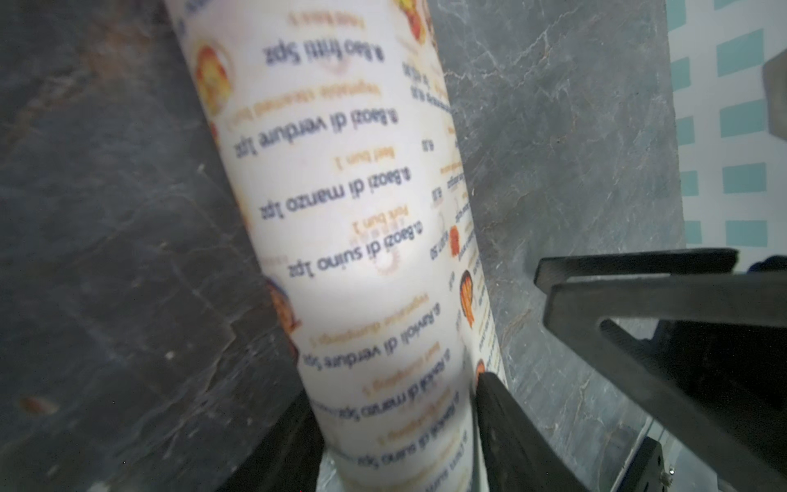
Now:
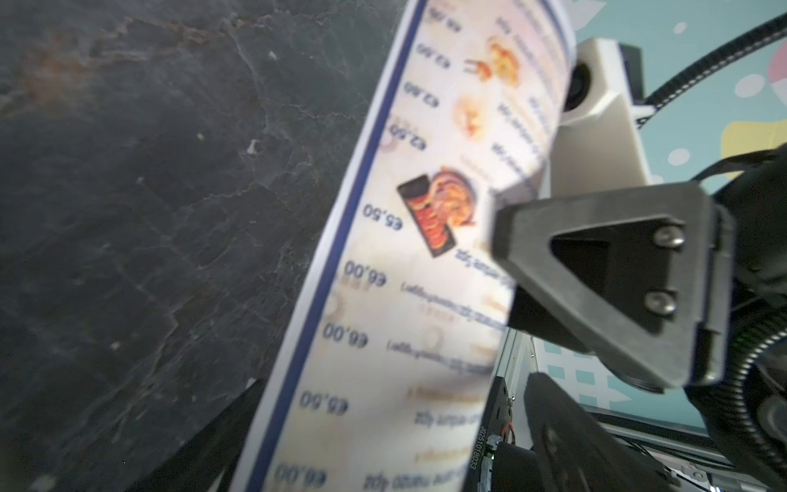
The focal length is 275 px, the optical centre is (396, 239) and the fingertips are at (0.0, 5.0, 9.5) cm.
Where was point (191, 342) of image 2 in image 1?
[248, 359]
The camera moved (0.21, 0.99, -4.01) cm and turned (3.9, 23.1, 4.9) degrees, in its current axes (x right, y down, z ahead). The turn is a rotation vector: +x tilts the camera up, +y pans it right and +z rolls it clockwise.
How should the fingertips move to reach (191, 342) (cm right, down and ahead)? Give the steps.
In image 1: (248, 359)
Lens distortion: small
Without the rotation = (248, 359) rotated by (-3.9, -23.1, -4.9) degrees = (58, 462)
Disparity in x = 58 − 191 = -133 px
Pixels from centre = 58 − 396 = -338 px
Depth = (focal length × move right − pixels from centre × move ahead) / disparity = (275 × 0.21 − (-338) × (-4.01)) / (-133) = (57.75 − 1355.38) / (-133) = -1297.63 / (-133) = 9.8 cm
Right of the camera ≈ -7.3 cm
Down from the camera ≈ 3.5 cm
Offset = (right, down, depth) − fingertips = (-7.3, 3.5, 9.8) − (0.0, 5.0, 9.5) = (-7.3, -1.5, 0.3) cm
Between the fingers? no
